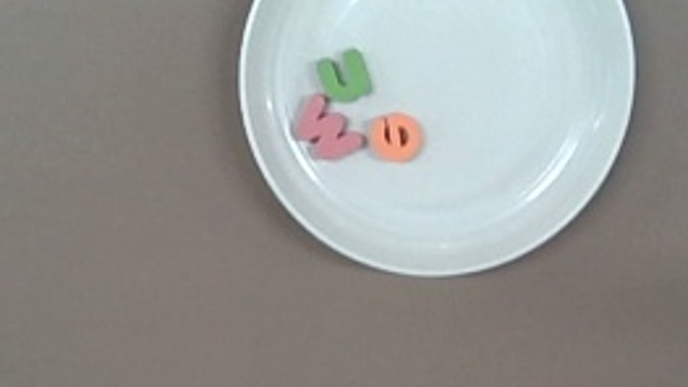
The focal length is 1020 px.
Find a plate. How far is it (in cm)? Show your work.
Location: (485, 14)
Endpoints: (241, 75), (634, 75)
Apparent size = 634 - 241 = 393 px
True size: about 19.7 cm
Depth = focal length * true size / apparent size = 1020 * 19.7 / 393 = 51.1 cm
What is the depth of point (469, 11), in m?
0.52
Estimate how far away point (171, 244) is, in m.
0.56
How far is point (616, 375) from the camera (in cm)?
57.6
